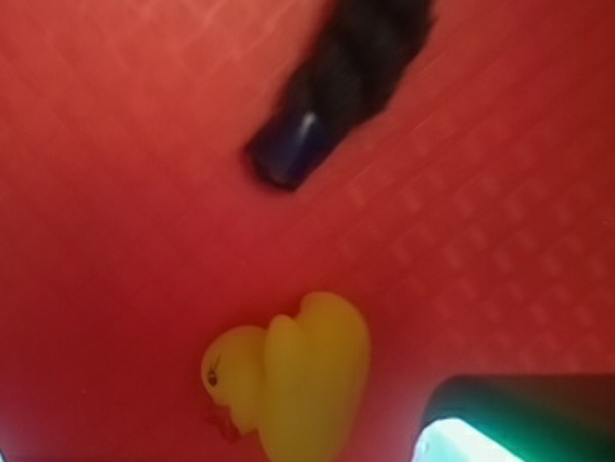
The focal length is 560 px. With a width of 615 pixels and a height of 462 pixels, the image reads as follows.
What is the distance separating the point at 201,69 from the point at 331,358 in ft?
0.194

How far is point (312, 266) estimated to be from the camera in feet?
0.393

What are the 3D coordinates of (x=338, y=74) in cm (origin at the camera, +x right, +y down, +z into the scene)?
(0.6, -2.7, 10.0)

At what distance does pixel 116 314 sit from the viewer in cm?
11.3

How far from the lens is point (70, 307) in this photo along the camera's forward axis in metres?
0.110

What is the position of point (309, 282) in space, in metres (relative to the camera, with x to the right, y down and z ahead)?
(0.001, 0.011, 0.120)

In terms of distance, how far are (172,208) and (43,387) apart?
4.8 cm

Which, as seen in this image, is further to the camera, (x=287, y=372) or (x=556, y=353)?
(x=556, y=353)

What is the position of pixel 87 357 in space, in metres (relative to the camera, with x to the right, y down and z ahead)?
(-0.046, 0.027, 0.113)

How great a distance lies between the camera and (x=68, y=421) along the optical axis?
116 mm

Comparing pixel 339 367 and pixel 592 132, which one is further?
pixel 592 132

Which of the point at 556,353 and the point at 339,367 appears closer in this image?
the point at 339,367

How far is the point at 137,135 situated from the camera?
0.345ft

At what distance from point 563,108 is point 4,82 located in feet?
0.367

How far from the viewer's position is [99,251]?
10.9 cm

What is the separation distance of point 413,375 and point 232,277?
0.155ft

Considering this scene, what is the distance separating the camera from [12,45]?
3.76 inches

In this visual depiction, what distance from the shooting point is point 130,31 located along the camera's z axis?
100mm

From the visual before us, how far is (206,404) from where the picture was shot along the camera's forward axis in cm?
12.2

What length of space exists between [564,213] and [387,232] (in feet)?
0.129

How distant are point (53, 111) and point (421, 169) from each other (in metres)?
0.074
